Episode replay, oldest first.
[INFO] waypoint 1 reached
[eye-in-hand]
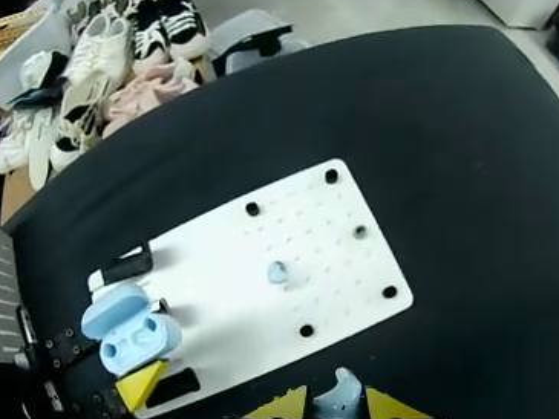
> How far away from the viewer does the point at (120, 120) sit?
24.2 inches
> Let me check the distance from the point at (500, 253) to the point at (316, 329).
8.1 inches
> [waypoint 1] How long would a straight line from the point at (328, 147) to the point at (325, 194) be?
2.3 inches
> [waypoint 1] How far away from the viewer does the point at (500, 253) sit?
10.8 inches
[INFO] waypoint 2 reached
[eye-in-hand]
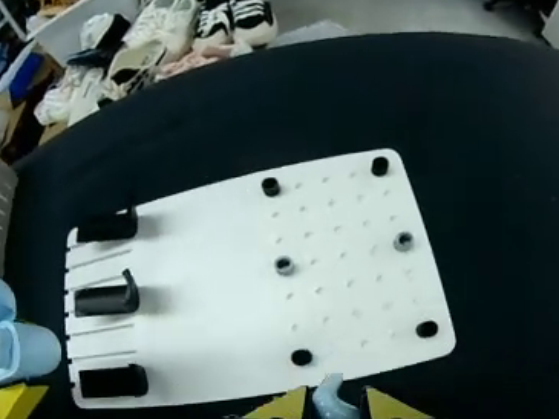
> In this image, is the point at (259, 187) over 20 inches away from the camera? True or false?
false
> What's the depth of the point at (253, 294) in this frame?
8.2 inches
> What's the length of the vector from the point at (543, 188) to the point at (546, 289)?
3.7 inches
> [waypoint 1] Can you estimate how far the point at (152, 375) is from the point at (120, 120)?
23.6 inches
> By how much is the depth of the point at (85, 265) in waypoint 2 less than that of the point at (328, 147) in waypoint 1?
3.5 inches
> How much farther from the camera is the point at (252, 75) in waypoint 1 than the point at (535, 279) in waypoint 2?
7.8 inches
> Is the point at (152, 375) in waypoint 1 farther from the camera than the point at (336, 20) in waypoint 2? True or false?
false
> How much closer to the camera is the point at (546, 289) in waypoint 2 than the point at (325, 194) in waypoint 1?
5.0 inches
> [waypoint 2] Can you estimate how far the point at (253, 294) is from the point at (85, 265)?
6.3 inches
